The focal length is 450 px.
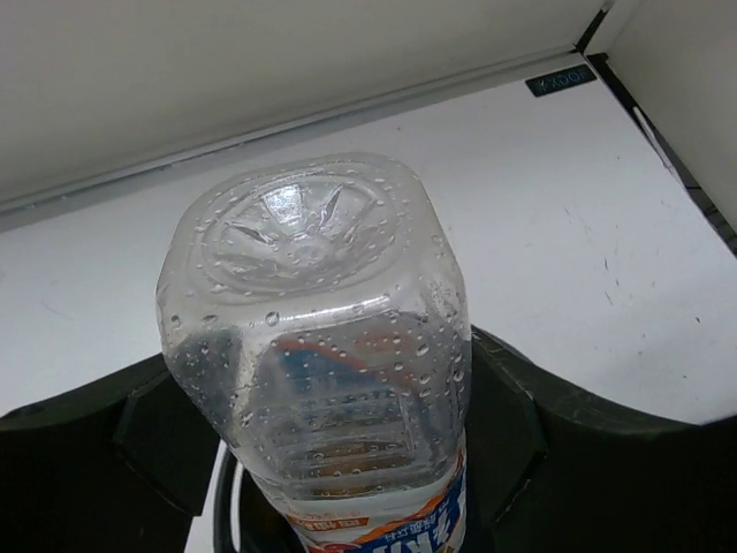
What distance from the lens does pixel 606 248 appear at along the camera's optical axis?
0.554 metres

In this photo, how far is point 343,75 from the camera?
56.6cm

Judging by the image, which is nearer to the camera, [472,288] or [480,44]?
[472,288]

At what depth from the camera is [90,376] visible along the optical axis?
456 millimetres

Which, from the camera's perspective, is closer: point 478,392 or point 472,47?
point 478,392

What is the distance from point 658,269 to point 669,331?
78mm

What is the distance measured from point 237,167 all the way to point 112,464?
52.1cm

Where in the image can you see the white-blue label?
(412, 531)

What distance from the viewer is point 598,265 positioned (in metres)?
0.544

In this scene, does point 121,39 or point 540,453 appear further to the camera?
point 121,39

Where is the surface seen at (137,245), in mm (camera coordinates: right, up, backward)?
(-252, 40, -510)

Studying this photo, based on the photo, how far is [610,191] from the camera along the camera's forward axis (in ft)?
1.917

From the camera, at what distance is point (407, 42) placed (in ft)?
1.829

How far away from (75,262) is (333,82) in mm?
371

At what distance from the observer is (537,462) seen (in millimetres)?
77

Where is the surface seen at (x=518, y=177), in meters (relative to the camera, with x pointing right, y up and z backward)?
(0.205, 0.133, -0.581)

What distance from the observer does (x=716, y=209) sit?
0.644 metres

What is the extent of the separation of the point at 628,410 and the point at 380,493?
63 mm
